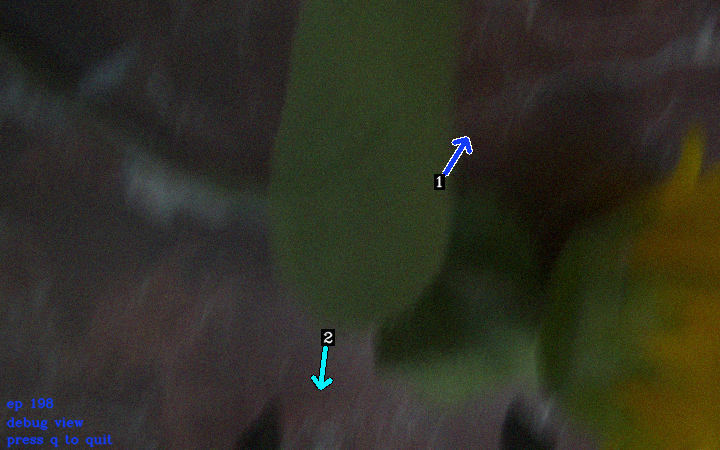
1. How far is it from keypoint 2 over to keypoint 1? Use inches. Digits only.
4.6
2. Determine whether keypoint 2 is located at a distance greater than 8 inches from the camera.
No
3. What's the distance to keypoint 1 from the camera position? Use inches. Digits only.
4.3
